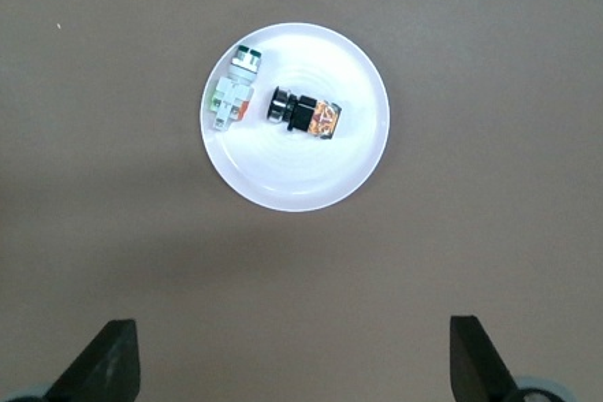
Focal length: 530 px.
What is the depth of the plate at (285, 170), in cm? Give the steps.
Physical span ≈ 18.4 cm
Opposite edges: (200, 117), (389, 117)
Span in the image = 389 - 200 = 189 px
Depth = focal length × physical span / span in the image = 530 × 18.4 / 189 = 51.6 cm
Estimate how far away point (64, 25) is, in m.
0.519
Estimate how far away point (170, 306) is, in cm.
54.4
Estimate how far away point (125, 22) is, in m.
0.521
